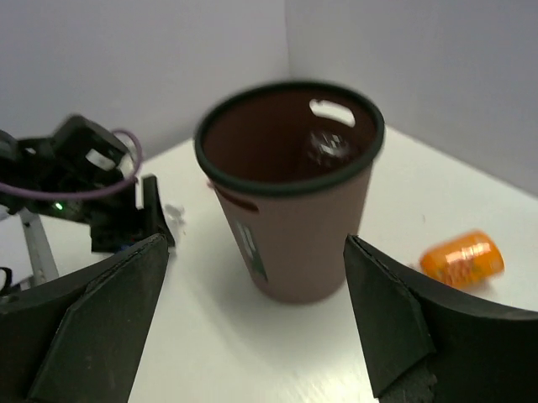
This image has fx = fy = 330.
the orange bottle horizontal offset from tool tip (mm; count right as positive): 247
